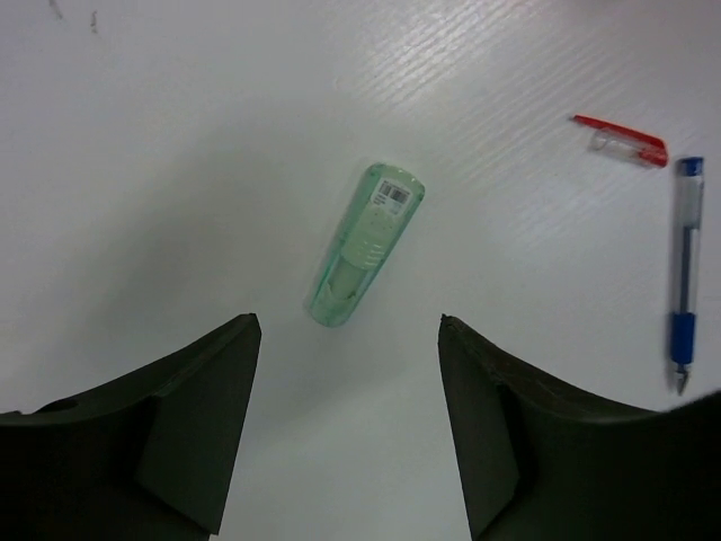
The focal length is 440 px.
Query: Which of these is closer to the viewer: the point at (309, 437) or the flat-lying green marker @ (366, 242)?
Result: flat-lying green marker @ (366, 242)
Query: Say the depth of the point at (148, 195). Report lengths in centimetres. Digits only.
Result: 20.5
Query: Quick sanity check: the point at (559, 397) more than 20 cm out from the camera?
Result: no
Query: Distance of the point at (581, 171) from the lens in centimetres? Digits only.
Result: 21.3
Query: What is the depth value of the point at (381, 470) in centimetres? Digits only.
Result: 26.6
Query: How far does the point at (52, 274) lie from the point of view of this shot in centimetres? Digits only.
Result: 21.5
